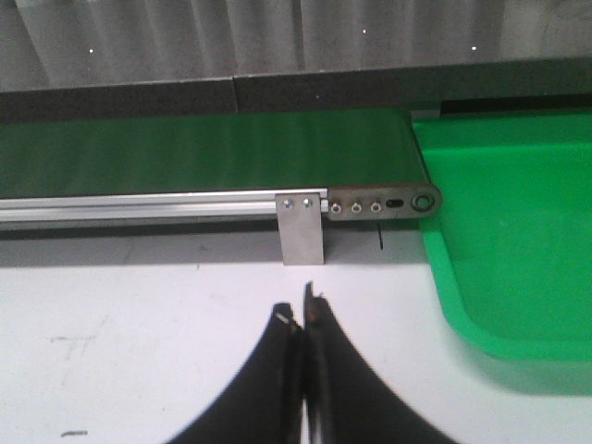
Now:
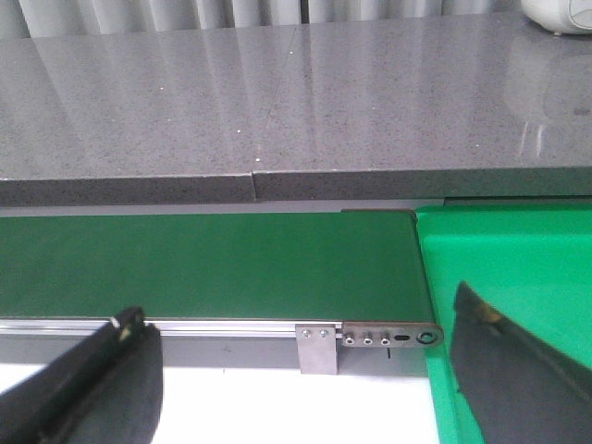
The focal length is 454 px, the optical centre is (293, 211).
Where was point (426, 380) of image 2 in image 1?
[424, 263]
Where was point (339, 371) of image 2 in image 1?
[326, 261]
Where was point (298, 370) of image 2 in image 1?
[281, 262]
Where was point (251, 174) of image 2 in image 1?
[231, 78]
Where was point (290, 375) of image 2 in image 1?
[272, 268]
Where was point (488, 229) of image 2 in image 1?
[488, 139]
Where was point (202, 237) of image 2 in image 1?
[176, 133]
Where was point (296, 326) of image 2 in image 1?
[276, 196]
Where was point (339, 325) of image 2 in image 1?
[325, 192]
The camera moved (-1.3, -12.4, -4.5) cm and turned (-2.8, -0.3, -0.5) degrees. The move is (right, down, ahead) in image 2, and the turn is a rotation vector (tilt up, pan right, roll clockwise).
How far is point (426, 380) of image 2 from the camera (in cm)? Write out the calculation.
Match in image 1: (424, 263)
Lens distortion: small
Corrected for the turn = (424, 263) rotated by (2.8, 0.3, 0.5) degrees = (426, 242)
Parallax in y = 242 − 380 = -138 px
Pixels from centre = 242 − 211 = 31 px
Depth = (focal length × move down − pixels from centre × move ahead) / parallax = (454 × (-12.4) − 31 × (-4.5)) / (-138) = (-5629.6 − (-139.5)) / (-138) = -5490.1 / (-138) = 39.8 cm
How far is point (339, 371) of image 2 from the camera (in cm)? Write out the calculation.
Match in image 1: (326, 261)
Lens distortion: small
Corrected for the turn = (326, 261) rotated by (2.8, 0.3, 0.5) degrees = (328, 239)
Parallax in y = 239 − 371 = -132 px
Pixels from centre = 239 − 211 = 28 px
Depth = (focal length × move down − pixels from centre × move ahead) / parallax = (454 × (-12.4) − 28 × (-4.5)) / (-132) = (-5629.6 − (-126)) / (-132) = -5503.6 / (-132) = 41.7 cm
